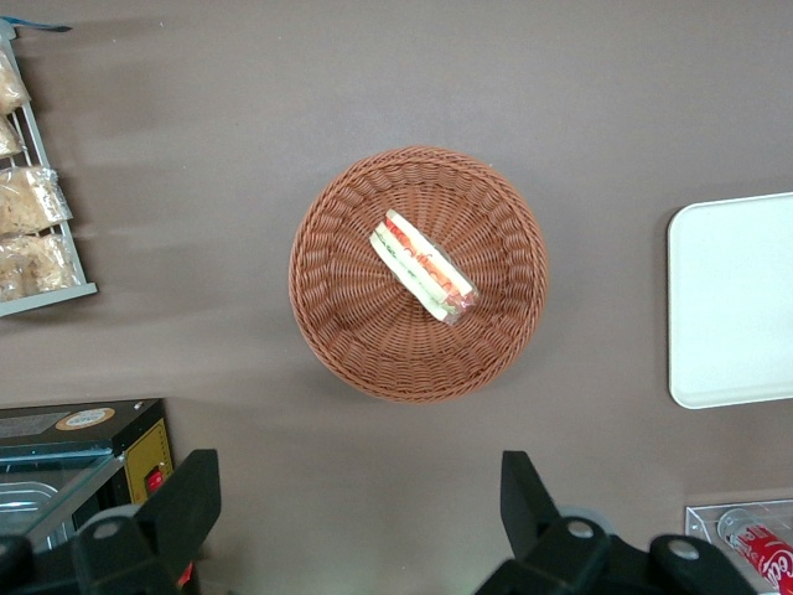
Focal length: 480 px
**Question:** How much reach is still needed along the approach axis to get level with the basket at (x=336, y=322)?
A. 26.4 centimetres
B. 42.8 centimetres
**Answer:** B

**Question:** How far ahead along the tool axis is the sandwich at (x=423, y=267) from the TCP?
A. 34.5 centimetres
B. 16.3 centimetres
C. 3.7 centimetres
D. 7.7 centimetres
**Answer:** A

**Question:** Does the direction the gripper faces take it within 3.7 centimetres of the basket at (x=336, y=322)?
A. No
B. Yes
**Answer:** A

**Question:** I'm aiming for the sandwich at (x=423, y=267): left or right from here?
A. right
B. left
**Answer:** A

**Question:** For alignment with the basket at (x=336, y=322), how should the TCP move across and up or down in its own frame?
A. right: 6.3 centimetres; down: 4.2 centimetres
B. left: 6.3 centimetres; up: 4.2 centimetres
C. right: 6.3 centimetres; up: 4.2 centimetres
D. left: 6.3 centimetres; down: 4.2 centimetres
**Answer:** D

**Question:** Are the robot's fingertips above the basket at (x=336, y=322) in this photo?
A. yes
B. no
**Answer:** B

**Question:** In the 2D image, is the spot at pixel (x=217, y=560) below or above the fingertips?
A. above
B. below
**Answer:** B

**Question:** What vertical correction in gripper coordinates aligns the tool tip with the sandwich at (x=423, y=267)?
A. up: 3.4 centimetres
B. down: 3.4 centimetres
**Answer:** A

